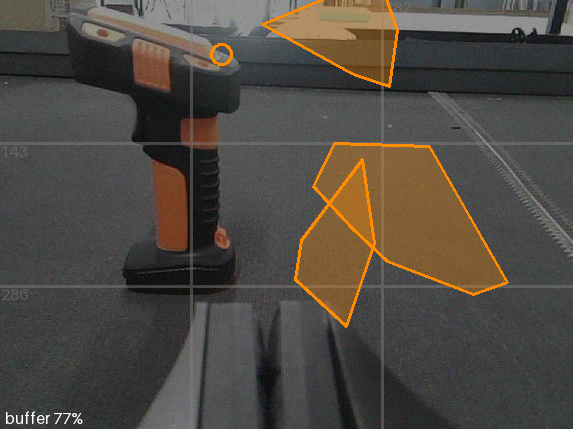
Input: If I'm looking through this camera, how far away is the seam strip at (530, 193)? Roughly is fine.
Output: 57 cm.
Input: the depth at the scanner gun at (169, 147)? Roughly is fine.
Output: 34 cm.
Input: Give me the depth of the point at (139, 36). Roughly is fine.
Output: 31 cm.
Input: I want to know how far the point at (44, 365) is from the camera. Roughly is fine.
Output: 32 cm.
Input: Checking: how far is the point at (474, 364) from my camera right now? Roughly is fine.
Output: 33 cm.
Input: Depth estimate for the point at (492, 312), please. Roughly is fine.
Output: 38 cm.
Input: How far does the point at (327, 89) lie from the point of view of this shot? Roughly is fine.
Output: 96 cm.
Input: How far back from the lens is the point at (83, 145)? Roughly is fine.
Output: 66 cm.
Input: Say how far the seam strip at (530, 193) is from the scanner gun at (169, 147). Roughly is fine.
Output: 40 cm.
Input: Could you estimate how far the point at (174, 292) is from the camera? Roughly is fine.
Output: 38 cm.
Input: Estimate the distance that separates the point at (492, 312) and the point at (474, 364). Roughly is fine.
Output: 6 cm.
